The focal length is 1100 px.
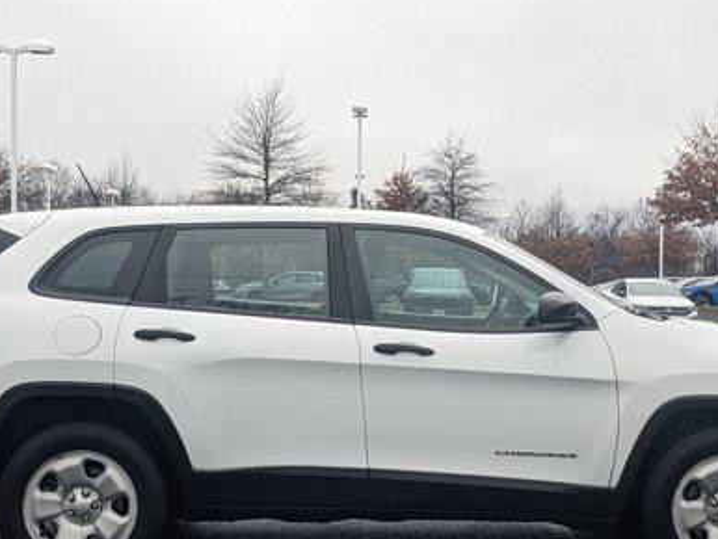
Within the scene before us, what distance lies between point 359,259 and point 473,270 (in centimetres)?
53

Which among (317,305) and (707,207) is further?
(707,207)

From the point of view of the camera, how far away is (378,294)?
5.05m

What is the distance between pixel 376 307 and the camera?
5029 millimetres

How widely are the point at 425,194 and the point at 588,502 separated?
44283 mm

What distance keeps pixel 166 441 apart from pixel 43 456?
557 mm

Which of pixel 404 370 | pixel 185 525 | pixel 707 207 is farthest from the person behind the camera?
pixel 707 207

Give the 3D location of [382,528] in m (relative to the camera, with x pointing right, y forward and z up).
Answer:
(0.13, 6.31, -1.50)

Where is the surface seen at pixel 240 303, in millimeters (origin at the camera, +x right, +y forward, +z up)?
(-543, 5072, -159)

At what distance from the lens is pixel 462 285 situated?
507cm

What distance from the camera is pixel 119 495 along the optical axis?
4981 millimetres

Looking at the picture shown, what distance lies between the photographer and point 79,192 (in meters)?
71.3

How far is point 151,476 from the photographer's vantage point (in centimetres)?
492

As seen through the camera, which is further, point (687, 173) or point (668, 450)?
point (687, 173)

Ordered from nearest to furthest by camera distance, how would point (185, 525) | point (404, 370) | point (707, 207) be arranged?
point (404, 370) < point (185, 525) < point (707, 207)

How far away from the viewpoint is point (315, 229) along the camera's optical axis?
5230 millimetres

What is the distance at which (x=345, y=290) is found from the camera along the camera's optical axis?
5.07 metres

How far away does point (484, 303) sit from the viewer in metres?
5.03

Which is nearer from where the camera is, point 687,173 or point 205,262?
point 205,262

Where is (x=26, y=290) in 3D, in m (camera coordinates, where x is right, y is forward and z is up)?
(-1.54, 5.15, -0.10)

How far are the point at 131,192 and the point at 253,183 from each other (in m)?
31.5

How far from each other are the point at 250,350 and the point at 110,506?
957 millimetres

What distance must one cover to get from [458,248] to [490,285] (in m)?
0.25
